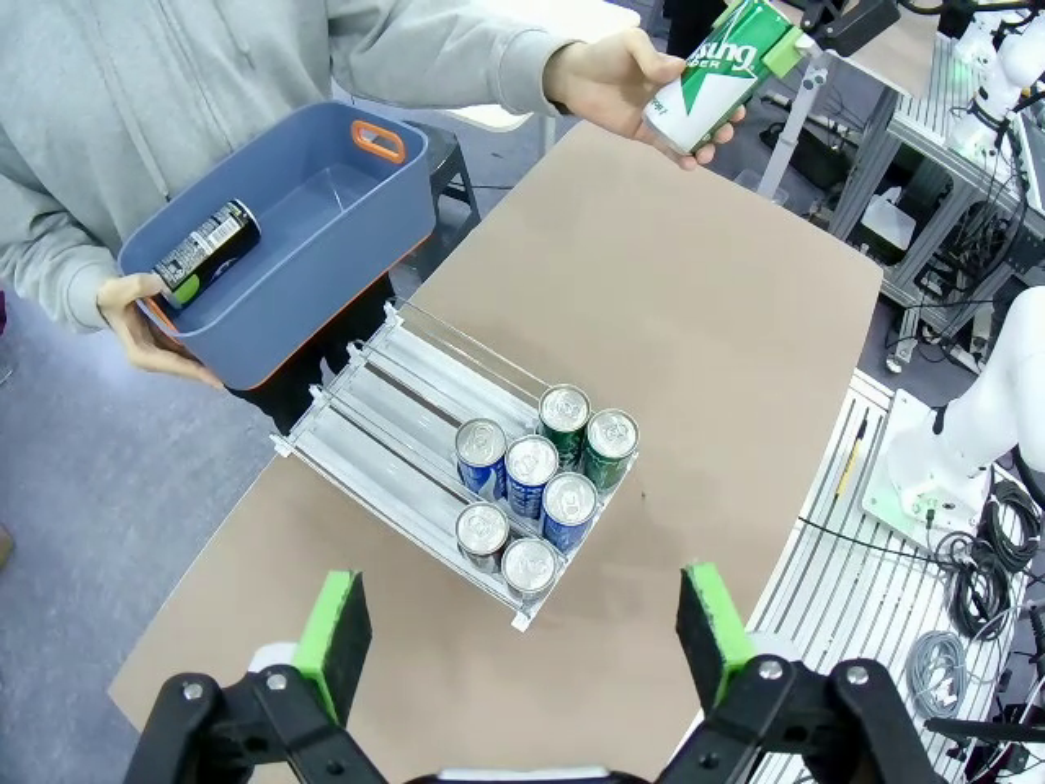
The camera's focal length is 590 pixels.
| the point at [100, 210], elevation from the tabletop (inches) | 12.6 |
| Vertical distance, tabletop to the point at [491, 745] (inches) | 0.0 |
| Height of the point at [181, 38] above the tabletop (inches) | 17.1 |
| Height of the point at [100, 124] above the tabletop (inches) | 16.0 |
